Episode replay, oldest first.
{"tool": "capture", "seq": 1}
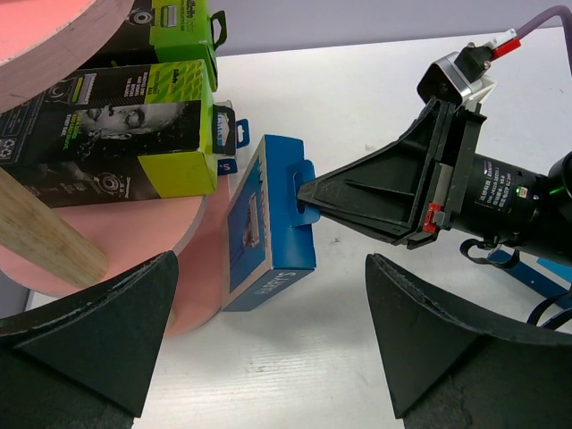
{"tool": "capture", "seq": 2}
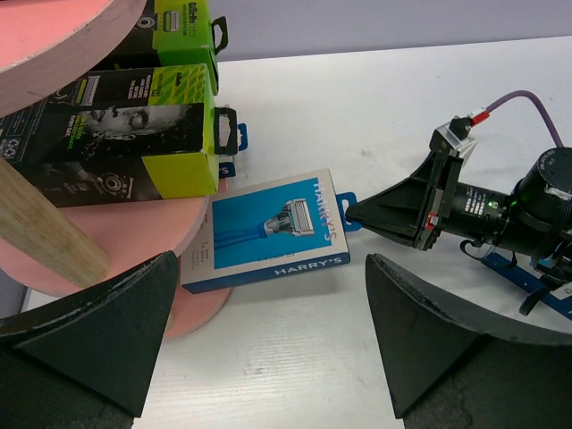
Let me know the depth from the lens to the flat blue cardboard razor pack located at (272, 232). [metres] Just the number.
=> 0.385
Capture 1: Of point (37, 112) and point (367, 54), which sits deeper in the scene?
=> point (367, 54)
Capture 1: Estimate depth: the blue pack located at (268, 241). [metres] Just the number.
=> 0.245
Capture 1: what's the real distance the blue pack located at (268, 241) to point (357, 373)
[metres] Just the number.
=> 0.236
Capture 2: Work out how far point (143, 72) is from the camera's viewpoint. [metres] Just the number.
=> 0.282
